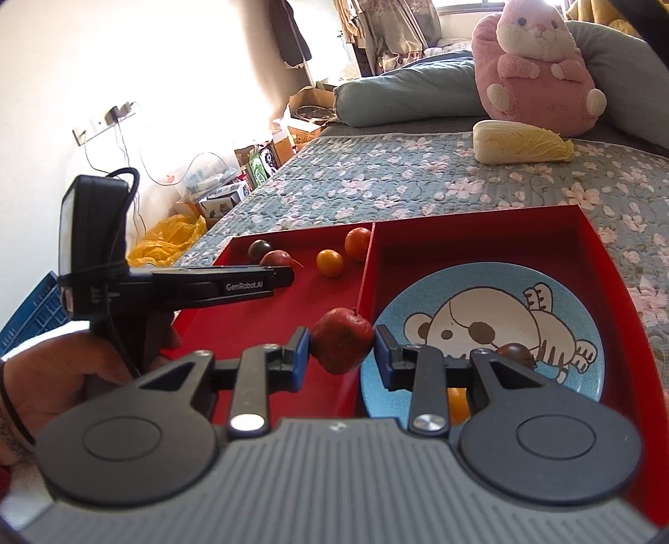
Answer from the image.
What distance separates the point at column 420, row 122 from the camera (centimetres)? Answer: Its depth is about 77 cm.
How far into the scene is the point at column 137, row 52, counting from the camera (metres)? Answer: Estimated at 1.05 m.
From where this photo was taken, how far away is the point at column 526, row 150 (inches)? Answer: Its depth is about 18 in.
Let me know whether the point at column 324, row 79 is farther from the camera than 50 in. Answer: Yep
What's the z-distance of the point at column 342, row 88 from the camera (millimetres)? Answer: Approximately 849 mm.
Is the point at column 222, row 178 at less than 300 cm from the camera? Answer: Yep
